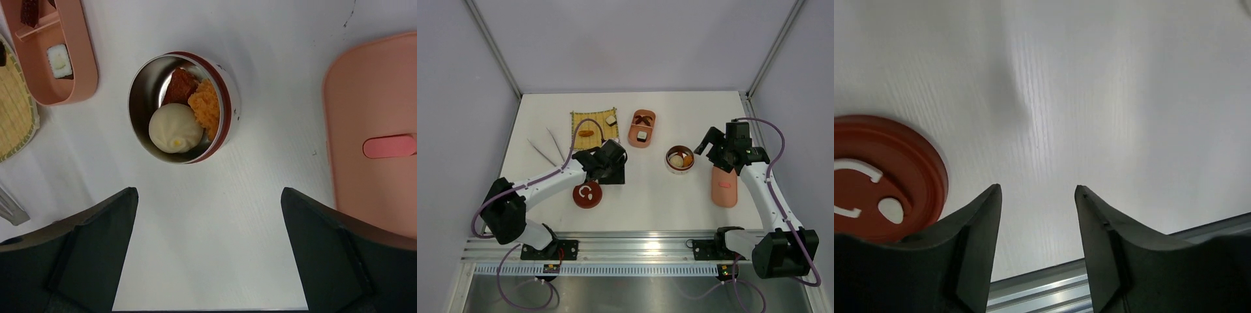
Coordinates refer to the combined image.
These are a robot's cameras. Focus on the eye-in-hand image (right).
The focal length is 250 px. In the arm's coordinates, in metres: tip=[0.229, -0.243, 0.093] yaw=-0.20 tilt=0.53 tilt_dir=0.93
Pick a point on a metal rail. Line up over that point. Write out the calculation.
Metal rail: at (1048, 287)
Where the gripper would land: (1018, 147)
Offset right in the picture ≈ 0.031 m
Offset up in the picture ≈ -0.179 m
Picture right, in the arm's axes = (cos(yaw), sin(yaw)) = (cos(-0.20), sin(-0.20)) = (0.980, -0.199)
Picture up, in the arm's axes = (-sin(yaw), cos(yaw)) = (0.199, 0.980)
Move = offset right × picture right + offset up × picture up = 0.031 × (0.980, -0.199) + (-0.179) × (0.199, 0.980) = (-0.005, -0.182) m
New position = tip + move = (0.229, -0.243) + (-0.005, -0.182) = (0.224, -0.425) m
Distance to move = √((-0.005)² + (-0.182)²) = 0.182 m
Lined up to begin with (within 0.02 m)? 0.182 ≥ 0.02, so no
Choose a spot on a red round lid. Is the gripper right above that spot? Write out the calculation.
Red round lid: at (880, 176)
Where the gripper would land: (1018, 147)
Offset right in the picture ≈ -0.106 m
Offset up in the picture ≈ -0.009 m
Picture right, in the arm's axes = (cos(yaw), sin(yaw)) = (cos(-0.20), sin(-0.20)) = (0.980, -0.199)
Picture up, in the arm's axes = (-sin(yaw), cos(yaw)) = (0.199, 0.980)
Move = offset right × picture right + offset up × picture up = -0.106 × (0.980, -0.199) + (-0.009) × (0.199, 0.980) = (-0.106, 0.012) m
New position = tip + move = (0.229, -0.243) + (-0.106, 0.012) = (0.123, -0.231) m
Distance to move = √((-0.106)² + 0.012²) = 0.107 m
Lined up (within 0.02 m)? 0.107 ≥ 0.02, so no
